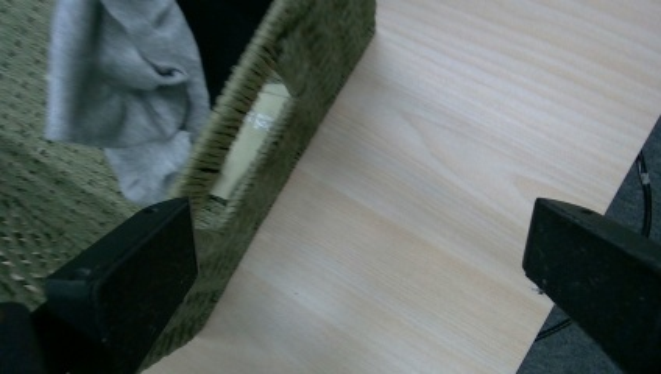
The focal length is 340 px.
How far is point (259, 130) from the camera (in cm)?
22.5
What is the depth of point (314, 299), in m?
0.233
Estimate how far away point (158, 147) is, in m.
0.209
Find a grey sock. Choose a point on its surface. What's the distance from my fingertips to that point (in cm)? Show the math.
Where the fingertips would meet: pixel (356, 206), depth ≈ 11.2 cm
Grey sock: pixel (123, 86), depth ≈ 18.5 cm
Forward = object depth - fingertip depth = 18.5 - 11.2 = 7.3 cm
Right of the fingertips ≈ -12.2 cm
Down from the fingertips ≈ -6.2 cm
Total distance = √(forward² + right² + down²) = √(7.3² + (-12.2)² + (-6.2)²) = 15.5 cm
